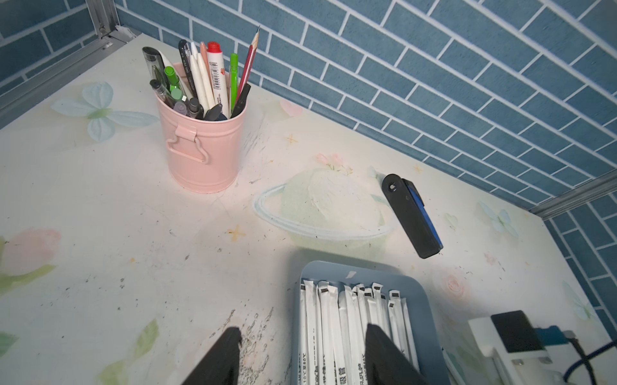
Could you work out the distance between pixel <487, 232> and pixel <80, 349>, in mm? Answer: 719 millimeters
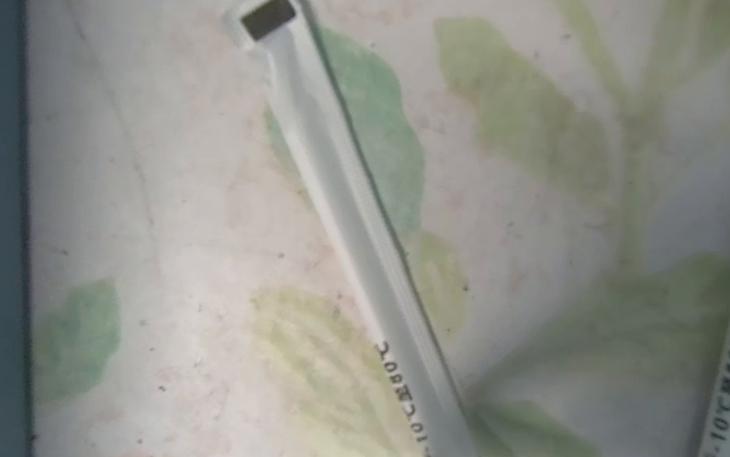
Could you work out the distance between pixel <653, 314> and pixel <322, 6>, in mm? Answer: 94 millimeters
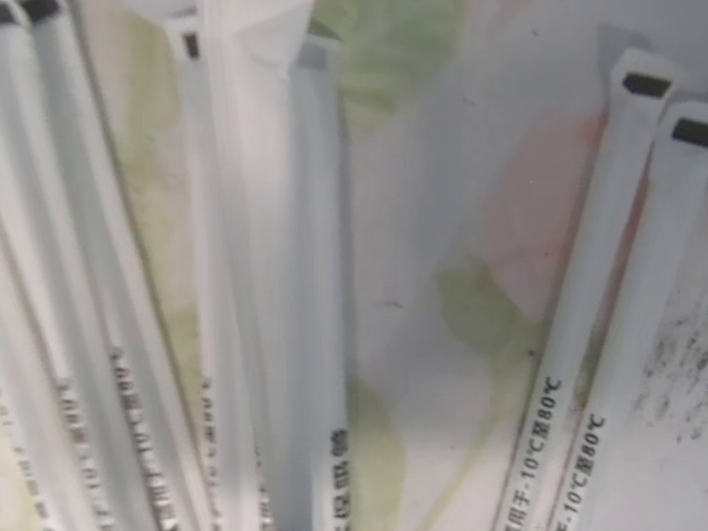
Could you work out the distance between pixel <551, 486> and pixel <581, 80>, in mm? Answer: 94 millimeters
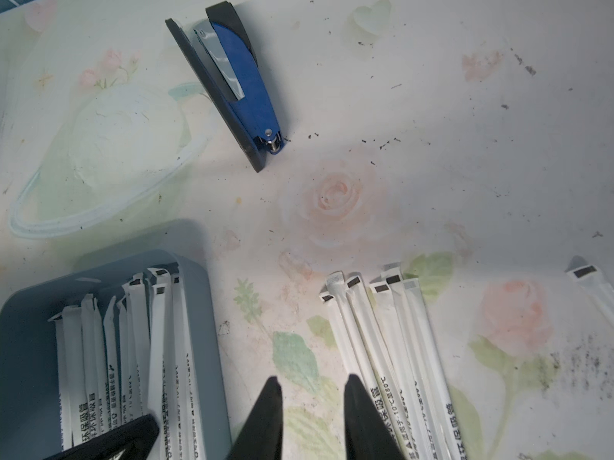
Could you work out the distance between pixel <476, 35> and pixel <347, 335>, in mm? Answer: 255 millimeters
